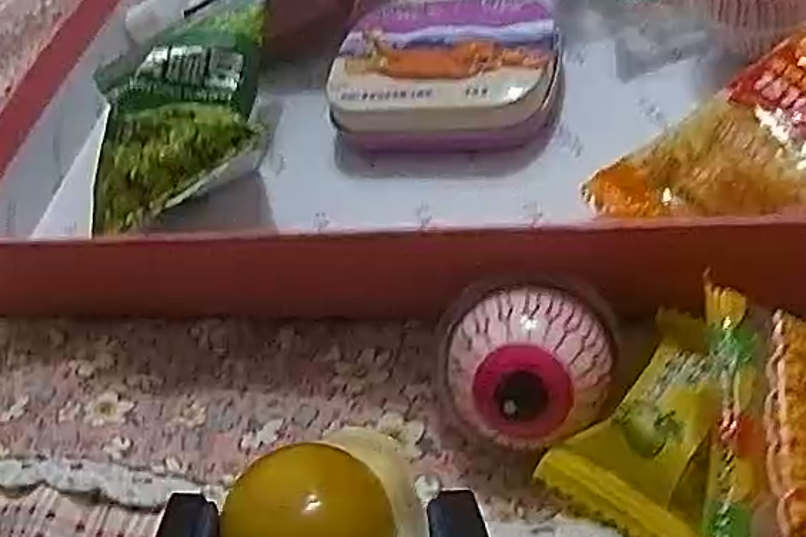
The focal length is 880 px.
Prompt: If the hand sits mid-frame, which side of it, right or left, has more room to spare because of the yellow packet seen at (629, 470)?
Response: left

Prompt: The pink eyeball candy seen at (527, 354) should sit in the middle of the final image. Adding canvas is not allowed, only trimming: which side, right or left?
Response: left

